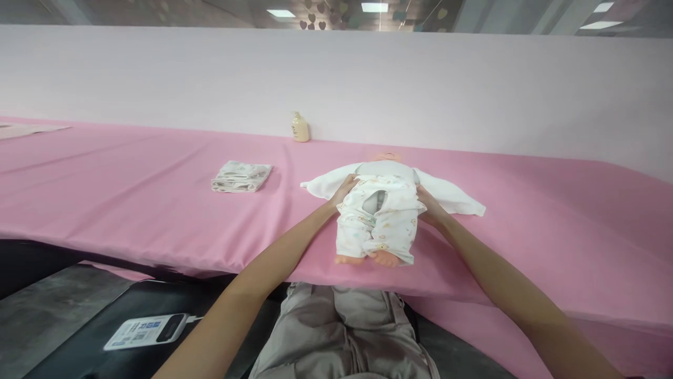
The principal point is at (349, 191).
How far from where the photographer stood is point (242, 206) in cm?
43.1

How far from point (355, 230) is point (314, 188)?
239 mm

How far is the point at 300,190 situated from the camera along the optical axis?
0.497 metres

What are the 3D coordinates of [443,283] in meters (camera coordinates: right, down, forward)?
(0.161, 0.208, 0.279)

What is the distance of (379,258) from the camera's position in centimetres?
23.1

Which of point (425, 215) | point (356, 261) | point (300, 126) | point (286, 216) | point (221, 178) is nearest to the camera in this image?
point (356, 261)

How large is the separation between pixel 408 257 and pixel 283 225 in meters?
0.279

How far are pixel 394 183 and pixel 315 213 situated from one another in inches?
7.25

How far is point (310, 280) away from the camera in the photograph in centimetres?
28.7

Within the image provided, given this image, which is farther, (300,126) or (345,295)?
(300,126)

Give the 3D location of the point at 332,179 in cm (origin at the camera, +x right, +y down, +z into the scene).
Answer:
(-4.8, -4.0, 47.6)

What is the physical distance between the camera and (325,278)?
28.5 cm

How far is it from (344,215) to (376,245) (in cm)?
9.6

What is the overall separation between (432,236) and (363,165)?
30.5 cm

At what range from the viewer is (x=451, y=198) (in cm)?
41.7

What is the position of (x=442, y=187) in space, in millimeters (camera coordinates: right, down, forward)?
(247, -10, 434)

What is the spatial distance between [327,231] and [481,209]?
402 mm

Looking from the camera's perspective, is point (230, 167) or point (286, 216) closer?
point (286, 216)

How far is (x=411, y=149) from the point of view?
2.561 ft

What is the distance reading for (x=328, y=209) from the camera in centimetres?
35.1

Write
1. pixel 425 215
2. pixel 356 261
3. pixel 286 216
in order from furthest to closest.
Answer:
pixel 286 216
pixel 425 215
pixel 356 261

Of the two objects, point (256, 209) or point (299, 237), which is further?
point (256, 209)

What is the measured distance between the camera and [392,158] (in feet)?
1.682
